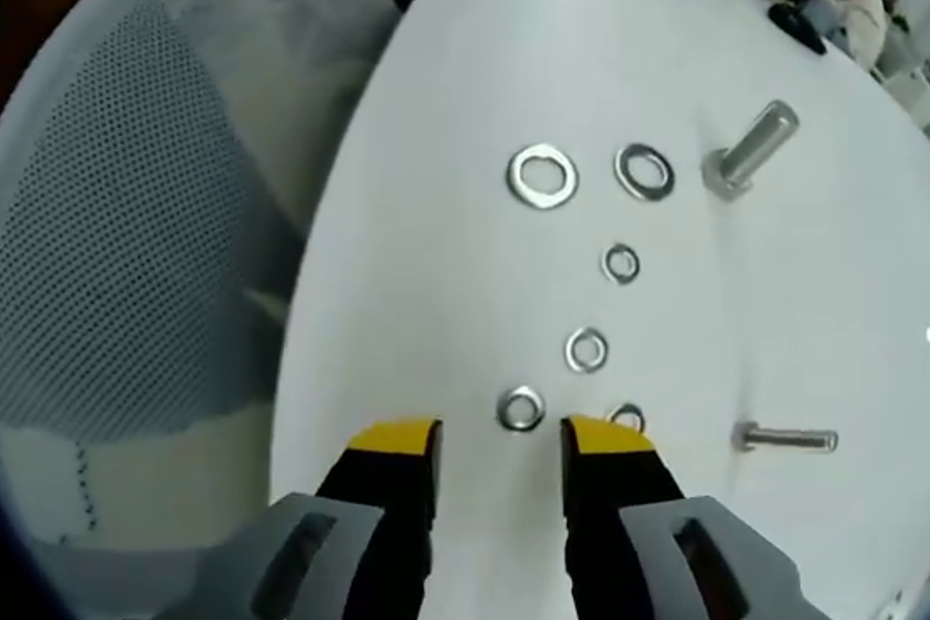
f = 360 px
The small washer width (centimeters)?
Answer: The width of the small washer is 1.9 cm.
